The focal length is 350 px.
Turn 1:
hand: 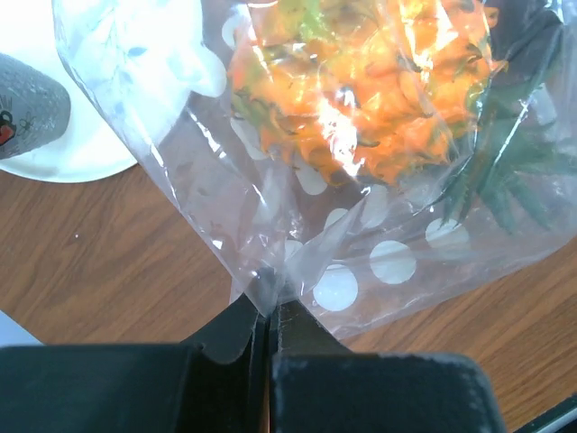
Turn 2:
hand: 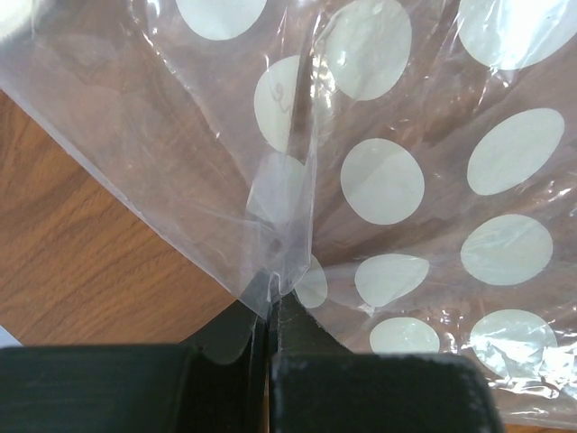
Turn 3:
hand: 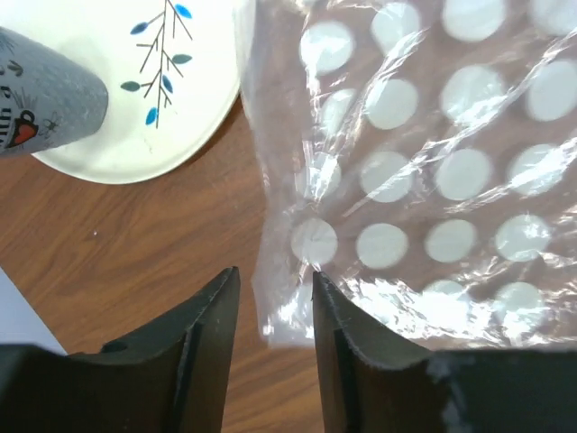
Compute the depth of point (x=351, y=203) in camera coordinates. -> 22.3 centimeters
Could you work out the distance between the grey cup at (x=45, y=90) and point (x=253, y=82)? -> 11.1 centimeters
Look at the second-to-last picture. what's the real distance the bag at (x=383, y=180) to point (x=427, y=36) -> 5.0 centimeters
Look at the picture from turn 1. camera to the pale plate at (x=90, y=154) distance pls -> 24.6 centimeters
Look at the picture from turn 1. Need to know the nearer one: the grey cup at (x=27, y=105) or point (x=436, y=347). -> the grey cup at (x=27, y=105)
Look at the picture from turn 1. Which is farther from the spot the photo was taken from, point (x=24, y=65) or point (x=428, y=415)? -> point (x=24, y=65)
